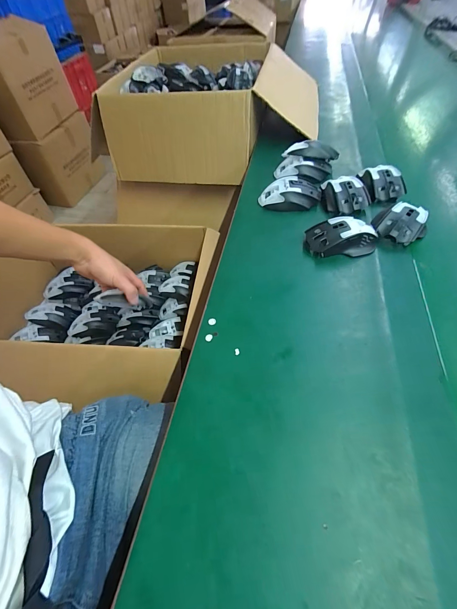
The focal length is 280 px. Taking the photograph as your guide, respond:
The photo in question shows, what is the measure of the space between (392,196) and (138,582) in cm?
62.6

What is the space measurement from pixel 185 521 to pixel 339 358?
236mm

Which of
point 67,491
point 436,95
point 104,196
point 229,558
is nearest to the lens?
point 229,558

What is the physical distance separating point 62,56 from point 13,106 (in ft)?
2.79

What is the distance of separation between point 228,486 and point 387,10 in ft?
8.47

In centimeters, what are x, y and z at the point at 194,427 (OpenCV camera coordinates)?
(-3.8, 13.7, 31.0)

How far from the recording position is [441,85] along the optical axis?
4.008 feet

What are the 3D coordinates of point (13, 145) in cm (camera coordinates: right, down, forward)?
(-114.5, -84.7, 148.4)

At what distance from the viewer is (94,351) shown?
20.93 inches

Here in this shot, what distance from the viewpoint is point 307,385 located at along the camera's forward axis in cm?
32.3

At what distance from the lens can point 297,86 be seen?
914 millimetres

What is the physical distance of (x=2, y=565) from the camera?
0.23 meters

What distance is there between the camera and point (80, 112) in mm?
1776

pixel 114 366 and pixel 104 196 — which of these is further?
pixel 104 196

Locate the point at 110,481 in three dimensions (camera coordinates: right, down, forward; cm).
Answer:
(-14.7, 22.1, 34.8)

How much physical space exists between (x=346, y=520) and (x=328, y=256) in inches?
13.41

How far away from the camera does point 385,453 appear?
0.900ft

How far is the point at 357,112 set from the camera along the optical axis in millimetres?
998

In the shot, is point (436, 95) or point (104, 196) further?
point (104, 196)

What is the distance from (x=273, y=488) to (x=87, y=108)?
8.686ft

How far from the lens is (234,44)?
0.90 m

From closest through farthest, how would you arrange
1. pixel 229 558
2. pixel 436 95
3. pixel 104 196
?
pixel 229 558 → pixel 436 95 → pixel 104 196
